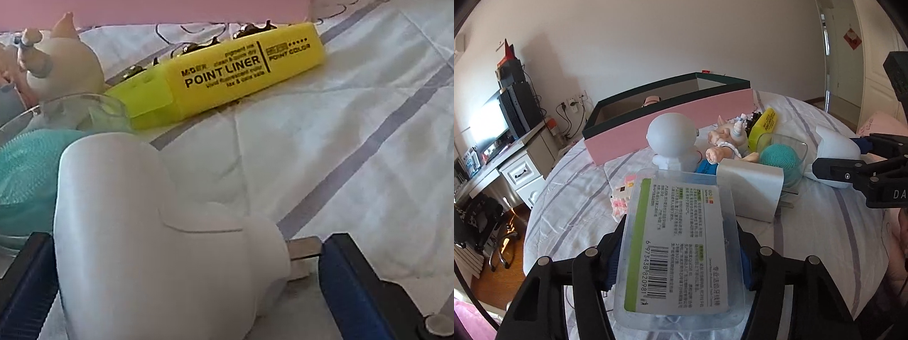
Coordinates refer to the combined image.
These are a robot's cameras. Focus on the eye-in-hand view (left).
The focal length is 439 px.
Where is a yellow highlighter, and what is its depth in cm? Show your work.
Pixel: (231, 69)
Edge pixels: (204, 44), (228, 104)
Span in the image = sqrt((228 - 204)^2 + (104 - 44)^2) = 65 px
Physical span ≈ 2.8 cm
Depth = focal length * physical span / span in the image = 439 * 2.8 / 65 = 18.9 cm
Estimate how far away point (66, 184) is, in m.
0.103
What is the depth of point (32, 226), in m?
0.131
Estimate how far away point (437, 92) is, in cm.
17.3
